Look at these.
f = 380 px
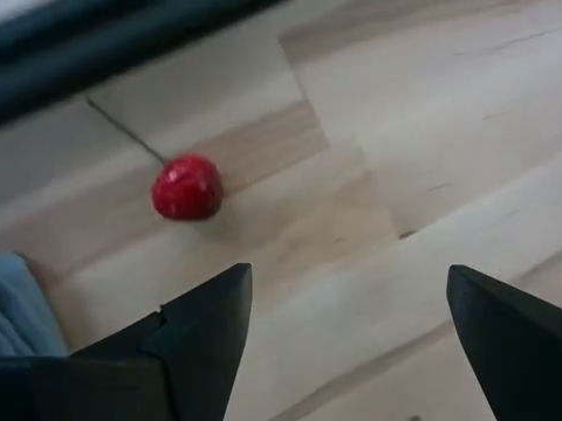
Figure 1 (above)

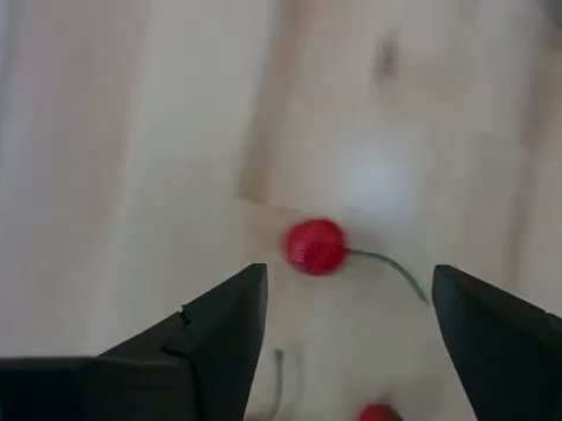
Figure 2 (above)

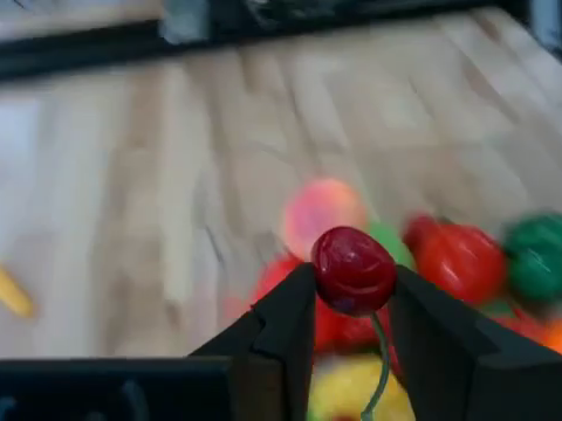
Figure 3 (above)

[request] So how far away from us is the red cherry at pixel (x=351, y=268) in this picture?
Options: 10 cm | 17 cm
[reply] 10 cm
